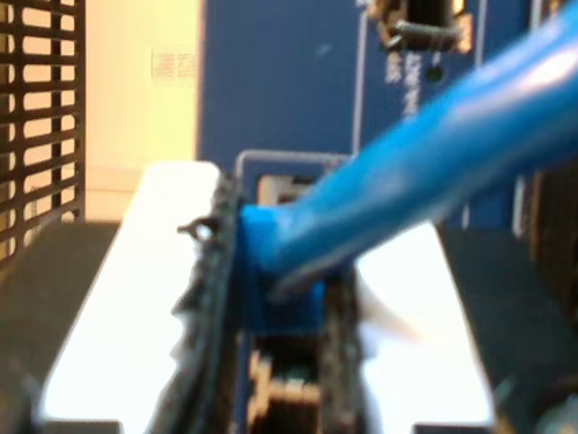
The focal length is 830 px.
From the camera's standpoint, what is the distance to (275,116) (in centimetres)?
12.3

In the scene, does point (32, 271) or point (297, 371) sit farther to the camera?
point (297, 371)

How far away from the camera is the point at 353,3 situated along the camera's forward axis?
0.119 metres

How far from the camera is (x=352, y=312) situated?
7.9 cm

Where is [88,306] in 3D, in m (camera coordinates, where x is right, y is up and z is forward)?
(-0.019, -0.008, 0.079)

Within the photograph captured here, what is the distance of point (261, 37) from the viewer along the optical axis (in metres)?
0.121

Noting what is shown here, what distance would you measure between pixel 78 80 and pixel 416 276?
0.491 metres

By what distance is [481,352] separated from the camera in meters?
0.072

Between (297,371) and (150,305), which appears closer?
(150,305)

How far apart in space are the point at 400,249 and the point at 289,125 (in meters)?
0.039

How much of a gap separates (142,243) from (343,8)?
0.050m

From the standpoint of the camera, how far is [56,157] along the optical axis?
51.9 cm

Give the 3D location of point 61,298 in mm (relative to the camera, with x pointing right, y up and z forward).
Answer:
(-22, -8, 80)

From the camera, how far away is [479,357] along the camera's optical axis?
0.072m

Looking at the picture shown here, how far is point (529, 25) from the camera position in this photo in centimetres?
11.9

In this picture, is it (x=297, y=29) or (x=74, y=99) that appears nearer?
(x=297, y=29)
